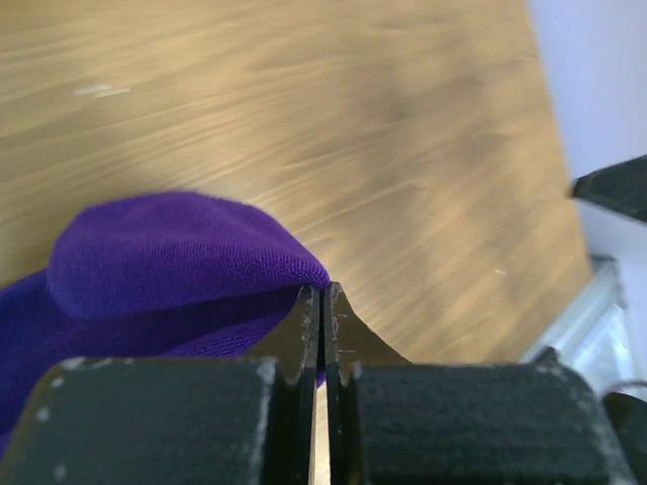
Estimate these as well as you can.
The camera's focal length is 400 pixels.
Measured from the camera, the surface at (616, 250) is 23.3 inches away.
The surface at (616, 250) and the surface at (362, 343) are 26.0 inches apart.
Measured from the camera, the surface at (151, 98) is 9.9 inches away.
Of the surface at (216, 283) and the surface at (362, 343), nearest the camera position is the surface at (362, 343).
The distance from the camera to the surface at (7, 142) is 8.4 inches.
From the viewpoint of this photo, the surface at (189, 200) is 8.5 inches away.
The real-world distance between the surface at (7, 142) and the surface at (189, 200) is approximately 4.1 inches.
